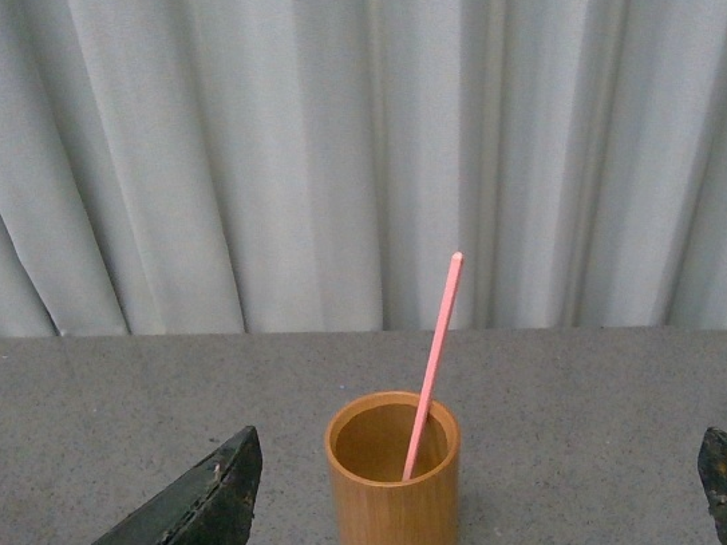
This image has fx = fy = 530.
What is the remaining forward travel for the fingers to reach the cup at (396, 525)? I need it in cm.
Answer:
12.5
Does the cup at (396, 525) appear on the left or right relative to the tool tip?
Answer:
left
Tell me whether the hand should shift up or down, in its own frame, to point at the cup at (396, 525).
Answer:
down
